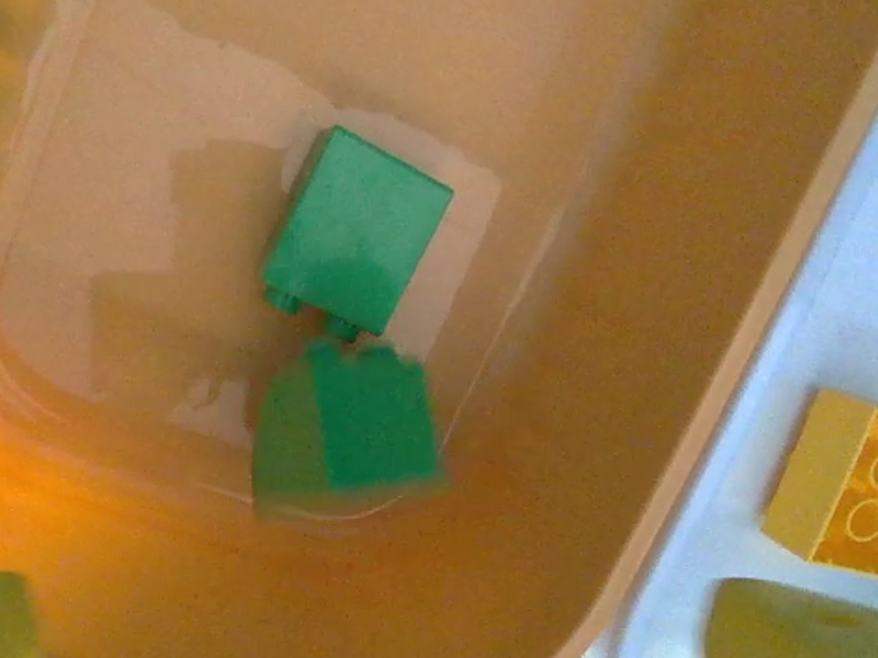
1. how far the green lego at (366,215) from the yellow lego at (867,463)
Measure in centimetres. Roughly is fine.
Around 16 cm
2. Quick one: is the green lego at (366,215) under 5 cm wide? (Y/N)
Y
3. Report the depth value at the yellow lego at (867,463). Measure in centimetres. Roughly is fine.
Around 20 cm
